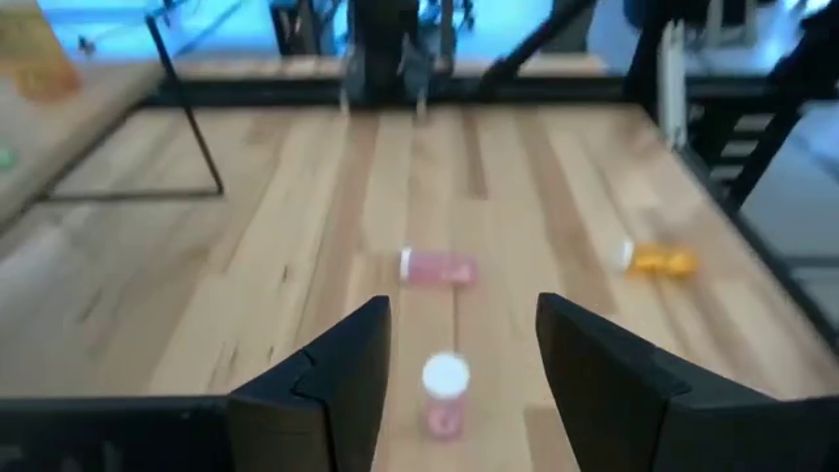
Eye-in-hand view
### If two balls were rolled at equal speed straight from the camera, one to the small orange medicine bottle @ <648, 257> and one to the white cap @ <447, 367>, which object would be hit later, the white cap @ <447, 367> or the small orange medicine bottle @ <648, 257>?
the small orange medicine bottle

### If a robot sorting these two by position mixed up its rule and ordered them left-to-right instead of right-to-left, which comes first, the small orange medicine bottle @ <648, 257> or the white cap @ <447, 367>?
the white cap

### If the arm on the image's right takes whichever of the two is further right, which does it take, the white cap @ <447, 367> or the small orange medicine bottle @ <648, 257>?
the small orange medicine bottle

